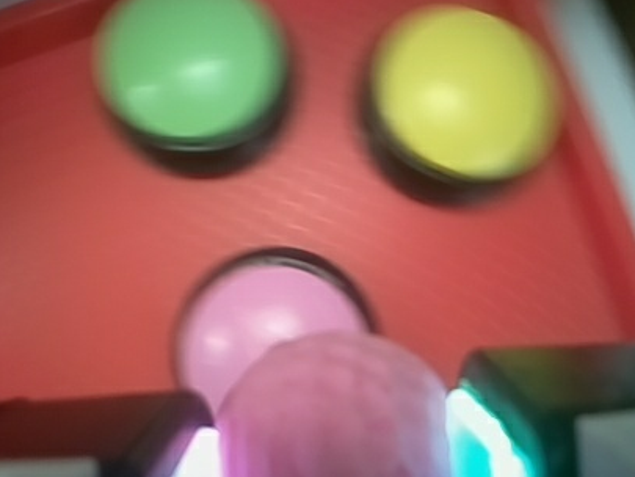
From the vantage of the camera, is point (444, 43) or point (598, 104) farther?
point (598, 104)

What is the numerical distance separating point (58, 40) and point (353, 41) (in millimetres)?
139

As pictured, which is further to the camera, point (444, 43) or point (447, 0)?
point (447, 0)

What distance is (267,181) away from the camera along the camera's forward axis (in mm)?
236

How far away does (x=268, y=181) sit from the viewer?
0.776 ft

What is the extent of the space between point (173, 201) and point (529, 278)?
0.166m

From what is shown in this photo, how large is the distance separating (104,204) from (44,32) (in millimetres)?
87

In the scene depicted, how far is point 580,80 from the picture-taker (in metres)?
0.247

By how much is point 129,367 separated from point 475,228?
0.167 metres

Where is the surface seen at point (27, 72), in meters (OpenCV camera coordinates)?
(-0.136, -0.077, 0.240)

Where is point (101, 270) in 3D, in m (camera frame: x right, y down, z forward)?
(-0.096, 0.014, 0.231)

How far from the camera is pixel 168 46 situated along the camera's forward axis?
8.24 inches

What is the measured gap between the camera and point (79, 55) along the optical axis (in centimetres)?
24.1

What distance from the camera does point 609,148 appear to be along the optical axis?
244mm

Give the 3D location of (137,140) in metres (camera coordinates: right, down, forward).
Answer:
(-0.082, -0.044, 0.236)

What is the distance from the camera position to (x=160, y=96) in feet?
0.684

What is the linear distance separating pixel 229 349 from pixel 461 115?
0.129 metres

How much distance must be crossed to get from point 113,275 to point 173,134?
70mm

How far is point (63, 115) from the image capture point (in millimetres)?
238

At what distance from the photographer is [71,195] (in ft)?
0.768
